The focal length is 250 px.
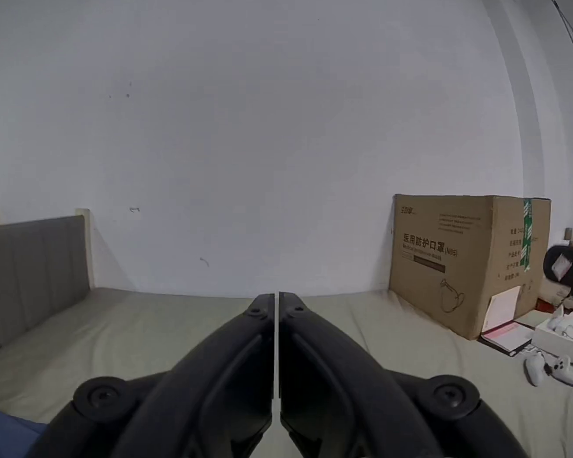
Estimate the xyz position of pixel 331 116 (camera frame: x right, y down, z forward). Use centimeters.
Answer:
(22.0, -53.0, 108.8)

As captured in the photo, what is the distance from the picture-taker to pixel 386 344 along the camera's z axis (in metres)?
0.725

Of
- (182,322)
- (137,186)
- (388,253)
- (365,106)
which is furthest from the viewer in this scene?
(388,253)

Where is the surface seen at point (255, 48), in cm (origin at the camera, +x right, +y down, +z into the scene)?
(-14.3, -86.5, 97.7)

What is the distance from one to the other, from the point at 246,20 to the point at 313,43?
1.225 feet

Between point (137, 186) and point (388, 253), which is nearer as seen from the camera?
point (137, 186)

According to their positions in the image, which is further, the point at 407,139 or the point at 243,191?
the point at 407,139

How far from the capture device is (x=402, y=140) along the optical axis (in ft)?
3.837

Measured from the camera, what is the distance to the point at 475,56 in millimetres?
1184

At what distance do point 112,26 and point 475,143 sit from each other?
7.634 feet

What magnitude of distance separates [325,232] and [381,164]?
447 mm

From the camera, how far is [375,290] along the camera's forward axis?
4.032ft

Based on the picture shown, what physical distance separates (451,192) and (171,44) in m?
1.749

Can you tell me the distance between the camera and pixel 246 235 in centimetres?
109.6

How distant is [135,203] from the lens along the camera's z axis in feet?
3.241

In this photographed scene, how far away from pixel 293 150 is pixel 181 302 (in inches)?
32.98

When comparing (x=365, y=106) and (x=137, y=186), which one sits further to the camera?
(x=365, y=106)

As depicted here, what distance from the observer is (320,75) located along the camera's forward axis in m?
1.050

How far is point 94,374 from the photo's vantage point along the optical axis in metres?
0.443

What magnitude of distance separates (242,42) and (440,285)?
4.622 ft

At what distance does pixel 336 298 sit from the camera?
114.2cm

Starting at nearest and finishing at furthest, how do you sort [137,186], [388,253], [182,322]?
[182,322], [137,186], [388,253]

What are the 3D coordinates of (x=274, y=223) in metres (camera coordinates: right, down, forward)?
(-0.051, -0.022, 1.112)
